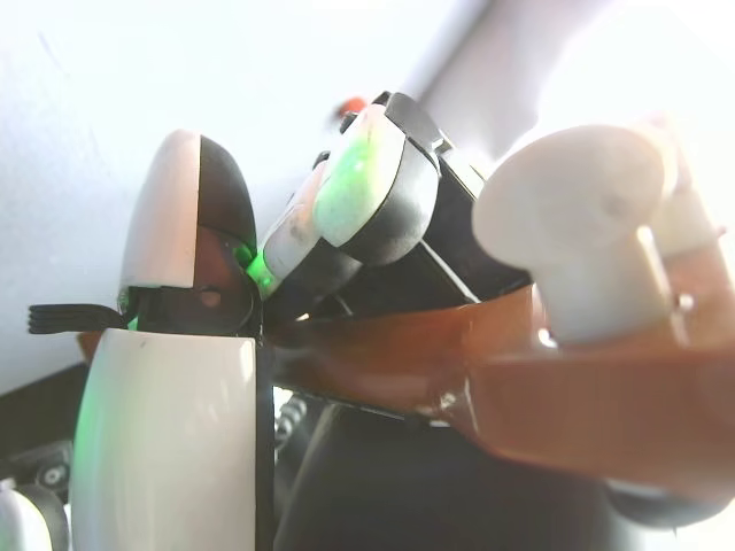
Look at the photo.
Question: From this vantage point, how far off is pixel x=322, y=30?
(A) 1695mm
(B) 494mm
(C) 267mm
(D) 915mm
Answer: (C)

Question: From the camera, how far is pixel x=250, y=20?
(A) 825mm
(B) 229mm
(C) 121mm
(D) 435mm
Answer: (B)

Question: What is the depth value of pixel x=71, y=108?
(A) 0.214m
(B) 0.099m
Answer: (A)

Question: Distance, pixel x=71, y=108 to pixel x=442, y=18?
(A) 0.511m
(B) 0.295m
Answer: (B)

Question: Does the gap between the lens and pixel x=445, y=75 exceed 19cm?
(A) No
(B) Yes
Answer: (B)

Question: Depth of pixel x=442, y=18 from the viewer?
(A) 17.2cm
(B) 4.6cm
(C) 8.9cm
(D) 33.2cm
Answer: (D)

